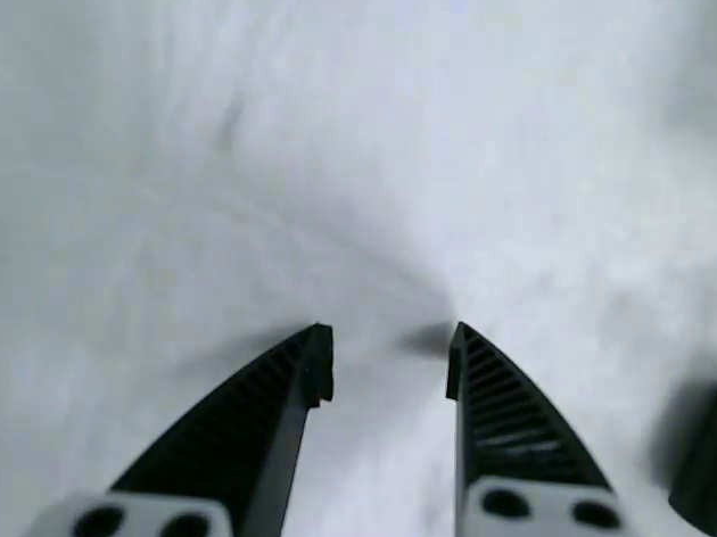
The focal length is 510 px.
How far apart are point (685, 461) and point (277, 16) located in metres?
0.144

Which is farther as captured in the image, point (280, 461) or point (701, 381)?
point (701, 381)

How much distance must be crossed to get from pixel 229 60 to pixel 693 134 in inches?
4.19

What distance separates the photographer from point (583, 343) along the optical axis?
125 millimetres

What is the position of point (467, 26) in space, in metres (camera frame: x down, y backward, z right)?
(-0.053, -0.114, 0.024)

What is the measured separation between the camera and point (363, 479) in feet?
0.423

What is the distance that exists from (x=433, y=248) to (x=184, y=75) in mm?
68

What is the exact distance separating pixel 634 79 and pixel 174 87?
10.3cm

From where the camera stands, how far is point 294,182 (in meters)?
0.118

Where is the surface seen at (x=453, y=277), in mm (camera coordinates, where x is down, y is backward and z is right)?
(2, -122, 23)

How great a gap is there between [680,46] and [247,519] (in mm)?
130

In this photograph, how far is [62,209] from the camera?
0.118 m

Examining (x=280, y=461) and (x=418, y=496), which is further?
(x=418, y=496)

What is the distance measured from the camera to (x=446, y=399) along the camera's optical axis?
0.126 metres

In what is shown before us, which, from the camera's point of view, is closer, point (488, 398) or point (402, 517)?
point (488, 398)

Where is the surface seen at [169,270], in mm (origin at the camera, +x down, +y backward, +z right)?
(0, -120, -44)

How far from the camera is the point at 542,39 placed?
0.376ft

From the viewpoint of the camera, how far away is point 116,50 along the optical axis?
0.113 meters

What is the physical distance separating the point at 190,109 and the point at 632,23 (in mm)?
100

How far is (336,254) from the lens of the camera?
120mm

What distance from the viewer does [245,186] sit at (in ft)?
0.386
